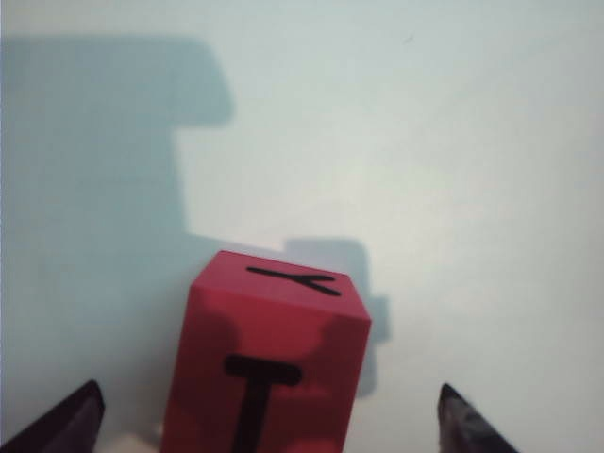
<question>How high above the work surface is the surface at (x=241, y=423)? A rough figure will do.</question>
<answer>about 60 mm</answer>
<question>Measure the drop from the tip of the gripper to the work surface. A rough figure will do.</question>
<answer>about 72 mm</answer>
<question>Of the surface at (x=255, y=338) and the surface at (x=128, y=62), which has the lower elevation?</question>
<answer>the surface at (x=128, y=62)</answer>
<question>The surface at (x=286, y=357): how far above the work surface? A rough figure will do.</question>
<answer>about 59 mm</answer>
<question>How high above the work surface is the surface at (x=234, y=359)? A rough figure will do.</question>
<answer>about 59 mm</answer>
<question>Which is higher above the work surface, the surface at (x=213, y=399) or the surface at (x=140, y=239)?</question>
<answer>the surface at (x=213, y=399)</answer>
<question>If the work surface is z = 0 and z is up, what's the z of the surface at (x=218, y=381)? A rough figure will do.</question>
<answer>about 60 mm</answer>
